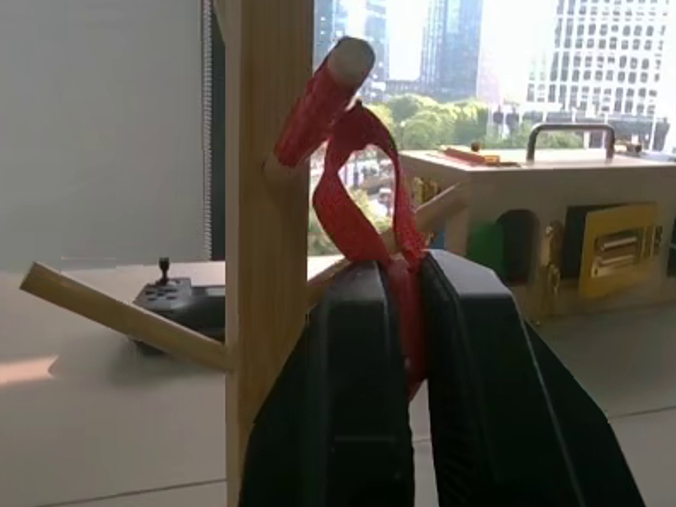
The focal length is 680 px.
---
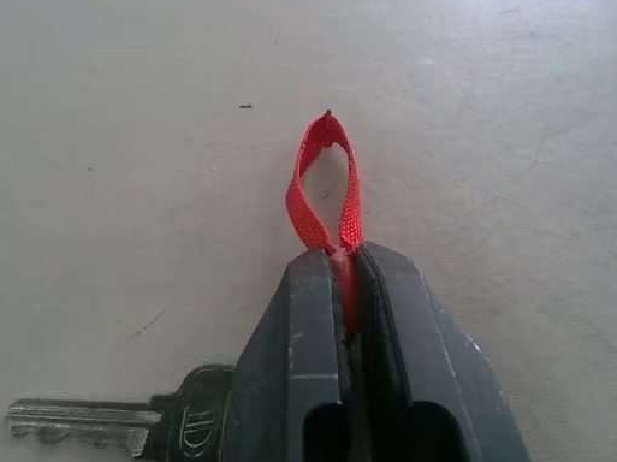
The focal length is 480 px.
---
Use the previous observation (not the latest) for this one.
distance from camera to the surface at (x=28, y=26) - 75.8 centimetres
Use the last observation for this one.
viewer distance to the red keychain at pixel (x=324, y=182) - 12.8 centimetres
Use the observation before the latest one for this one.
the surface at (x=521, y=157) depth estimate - 57.8 centimetres
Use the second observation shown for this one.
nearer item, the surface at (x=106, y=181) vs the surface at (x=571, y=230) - the surface at (x=571, y=230)
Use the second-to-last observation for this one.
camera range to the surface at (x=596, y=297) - 57.1 centimetres
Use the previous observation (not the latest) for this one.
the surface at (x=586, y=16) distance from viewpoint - 109.8 centimetres
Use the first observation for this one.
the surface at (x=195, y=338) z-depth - 21.0 centimetres
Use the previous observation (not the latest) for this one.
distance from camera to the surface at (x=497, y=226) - 51.8 centimetres
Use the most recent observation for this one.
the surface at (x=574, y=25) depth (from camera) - 16.7 centimetres
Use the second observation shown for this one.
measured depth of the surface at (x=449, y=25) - 17.0 centimetres
